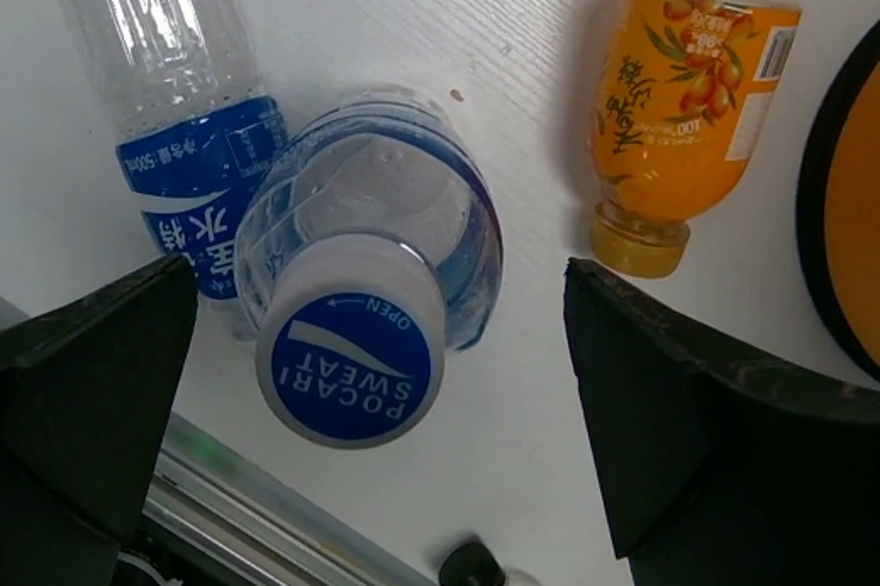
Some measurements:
How much left-right adjustment before the fingers are lined up with the orange bottle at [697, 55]? right: 10.5 cm
Depth estimate for the blue tag at [351, 359], please. 10.1 cm
Estimate the distance between the camera and the orange bottle. 22.5 cm
Looking at the image, how far left or right of the fingertips is the blue tag at [351, 359]? left: 0.2 cm
